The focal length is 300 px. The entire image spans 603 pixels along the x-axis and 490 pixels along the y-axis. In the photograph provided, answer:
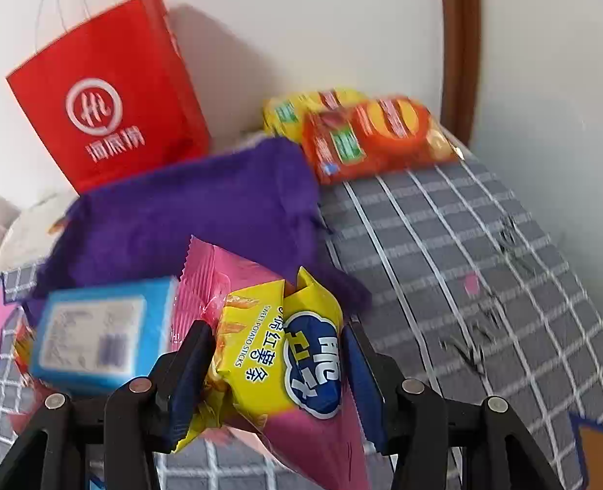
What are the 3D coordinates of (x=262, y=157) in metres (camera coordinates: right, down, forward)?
(-0.047, -0.108, 0.356)

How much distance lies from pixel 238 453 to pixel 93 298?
0.558ft

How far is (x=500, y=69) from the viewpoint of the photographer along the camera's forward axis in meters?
0.358

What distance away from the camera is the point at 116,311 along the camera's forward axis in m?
0.193

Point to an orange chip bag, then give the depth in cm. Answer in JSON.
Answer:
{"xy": [372, 139], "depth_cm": 33.1}

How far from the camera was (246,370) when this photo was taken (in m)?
0.081

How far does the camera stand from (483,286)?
0.764 feet

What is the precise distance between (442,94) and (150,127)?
534 mm

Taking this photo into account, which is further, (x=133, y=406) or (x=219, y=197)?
(x=219, y=197)

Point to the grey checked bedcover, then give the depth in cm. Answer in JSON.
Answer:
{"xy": [490, 261], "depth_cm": 25.0}

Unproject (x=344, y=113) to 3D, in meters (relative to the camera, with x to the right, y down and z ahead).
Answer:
(0.054, -0.159, 0.336)

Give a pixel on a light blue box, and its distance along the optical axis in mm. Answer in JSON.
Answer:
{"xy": [100, 334], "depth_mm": 181}

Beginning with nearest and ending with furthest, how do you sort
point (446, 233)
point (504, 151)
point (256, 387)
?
point (256, 387)
point (446, 233)
point (504, 151)

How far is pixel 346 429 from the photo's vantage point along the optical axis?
81 mm

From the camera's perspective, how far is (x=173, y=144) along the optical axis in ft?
1.196

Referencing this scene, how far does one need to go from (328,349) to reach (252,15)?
0.467 meters

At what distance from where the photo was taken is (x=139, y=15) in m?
0.225

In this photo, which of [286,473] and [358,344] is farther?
[286,473]

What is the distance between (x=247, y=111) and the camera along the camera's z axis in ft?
1.547

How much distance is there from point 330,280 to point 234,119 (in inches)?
14.69
